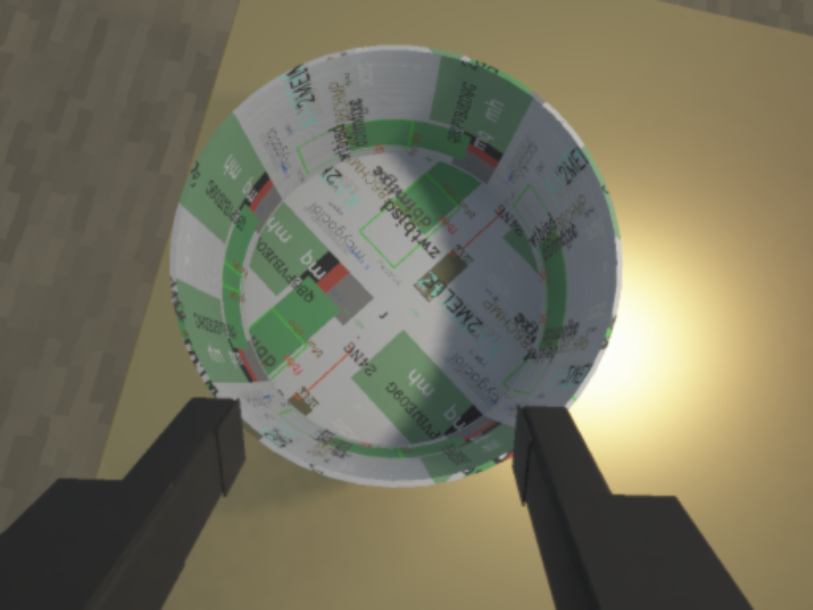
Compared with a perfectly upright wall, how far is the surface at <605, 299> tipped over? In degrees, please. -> 0 degrees
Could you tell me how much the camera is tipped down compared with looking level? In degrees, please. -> 81 degrees
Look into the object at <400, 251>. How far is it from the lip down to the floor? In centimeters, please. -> 12.9 cm
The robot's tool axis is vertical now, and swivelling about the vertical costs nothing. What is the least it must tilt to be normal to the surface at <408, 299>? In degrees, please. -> 0 degrees
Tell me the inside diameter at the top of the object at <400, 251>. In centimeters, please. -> 24.0 cm
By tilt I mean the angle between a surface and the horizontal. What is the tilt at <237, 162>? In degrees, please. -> 90 degrees
